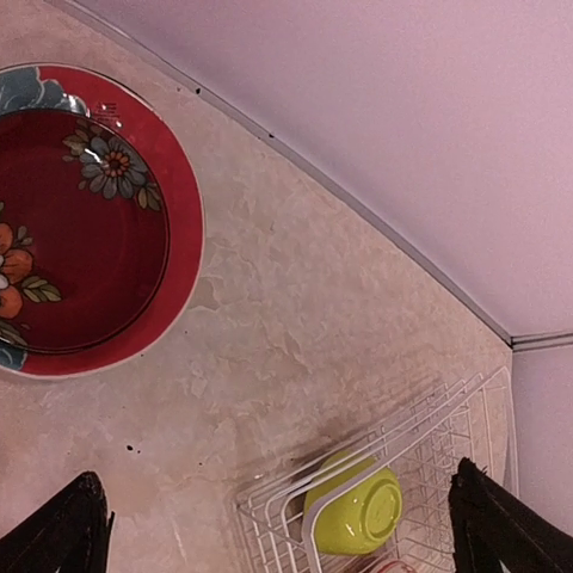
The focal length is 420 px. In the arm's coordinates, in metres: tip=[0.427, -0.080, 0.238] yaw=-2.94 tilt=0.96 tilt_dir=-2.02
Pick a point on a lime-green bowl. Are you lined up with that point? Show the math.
Lime-green bowl: pixel (355, 525)
Where the gripper would land if it went straight down: (64, 426)
Gap right in the picture ≈ 0.225 m
Gap up in the picture ≈ -0.098 m
Picture right, in the arm's axes = (cos(yaw), sin(yaw)) = (cos(-2.94), sin(-2.94)) = (-0.980, -0.200)
Picture up, in the arm's axes = (-sin(yaw), cos(yaw)) = (0.200, -0.980)
Move = gap right × picture right + gap up × picture up = 0.225 × (-0.980, -0.200) + (-0.098) × (0.200, -0.980) = (-0.240, 0.051) m
New position = tip + move = (0.427, -0.080) + (-0.240, 0.051) = (0.187, -0.029) m
Length of the move = √((-0.240)² + 0.051²) = 0.245 m
Lined up (within 0.02 m)? 0.245 ≥ 0.02, so no
